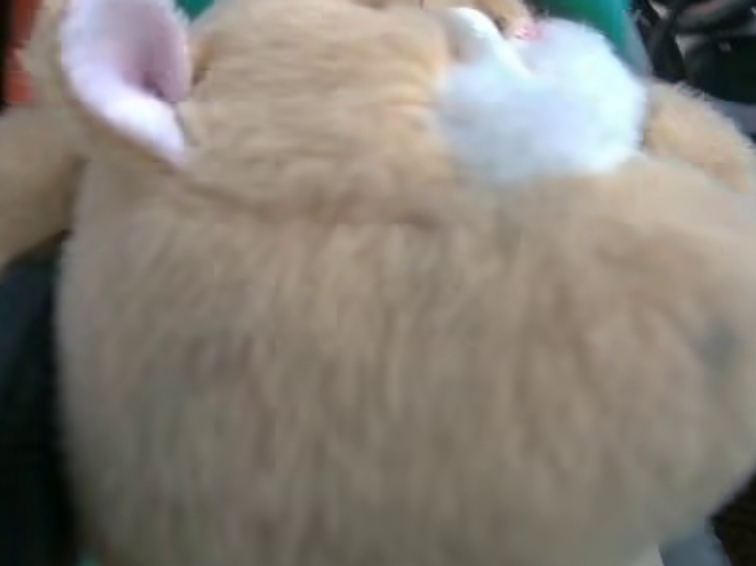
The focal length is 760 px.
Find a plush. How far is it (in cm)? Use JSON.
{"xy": [412, 310], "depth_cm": 5.6}
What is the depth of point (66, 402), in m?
0.06
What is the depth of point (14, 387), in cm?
6.0
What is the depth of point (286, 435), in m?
0.06
